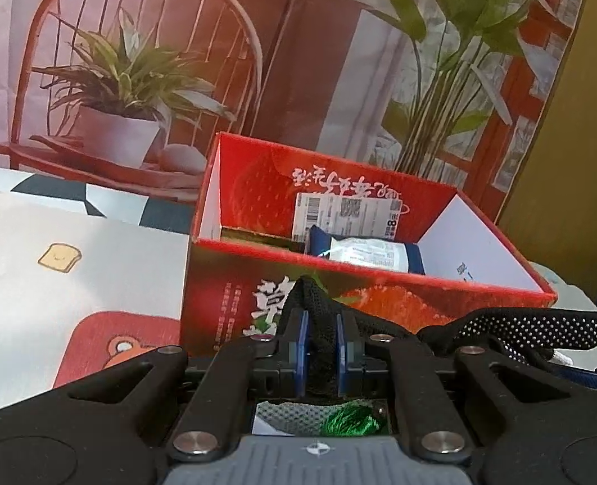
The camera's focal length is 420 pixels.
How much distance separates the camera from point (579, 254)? 27.9 inches.
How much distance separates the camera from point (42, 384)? 10.1 inches.
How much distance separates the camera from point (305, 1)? 21.3 inches.
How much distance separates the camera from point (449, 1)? 21.7 inches.
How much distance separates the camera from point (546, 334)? 6.8 inches.
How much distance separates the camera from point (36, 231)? 15.8 inches.
